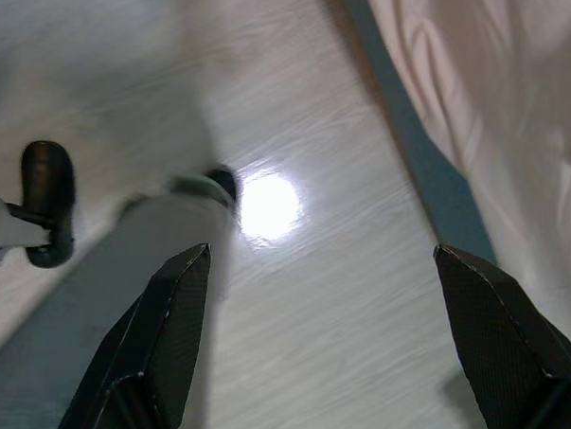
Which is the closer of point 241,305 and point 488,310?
point 488,310

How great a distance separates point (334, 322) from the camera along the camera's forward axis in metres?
0.683

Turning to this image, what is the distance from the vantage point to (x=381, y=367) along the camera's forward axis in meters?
0.697

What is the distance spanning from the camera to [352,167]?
0.614m

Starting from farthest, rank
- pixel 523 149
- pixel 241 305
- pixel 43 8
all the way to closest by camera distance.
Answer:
pixel 241 305, pixel 43 8, pixel 523 149

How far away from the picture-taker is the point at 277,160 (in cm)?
60.1

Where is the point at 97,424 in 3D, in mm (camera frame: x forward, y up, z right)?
(62, -34, -30)

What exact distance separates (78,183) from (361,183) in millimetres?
440

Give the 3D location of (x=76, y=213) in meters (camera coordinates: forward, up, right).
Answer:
(0.598, 0.002, -0.325)

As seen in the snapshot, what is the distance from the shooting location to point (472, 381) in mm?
89

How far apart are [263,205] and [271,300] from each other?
0.537ft

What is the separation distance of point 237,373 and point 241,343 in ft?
0.195

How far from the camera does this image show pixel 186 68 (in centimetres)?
55.0

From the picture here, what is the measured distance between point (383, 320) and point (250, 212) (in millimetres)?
300

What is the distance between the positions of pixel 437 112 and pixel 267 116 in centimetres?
30.4

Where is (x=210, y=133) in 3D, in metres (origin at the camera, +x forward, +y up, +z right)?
(0.585, 0.124, -0.114)

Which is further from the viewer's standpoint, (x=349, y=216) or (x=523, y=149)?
(x=349, y=216)

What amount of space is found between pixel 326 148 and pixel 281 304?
27.3 centimetres

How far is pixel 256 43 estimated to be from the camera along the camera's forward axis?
546 mm

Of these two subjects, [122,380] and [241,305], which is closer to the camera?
[122,380]

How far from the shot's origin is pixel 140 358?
69mm

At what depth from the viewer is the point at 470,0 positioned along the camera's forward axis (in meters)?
0.255

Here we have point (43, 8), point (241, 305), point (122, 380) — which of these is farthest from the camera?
point (241, 305)
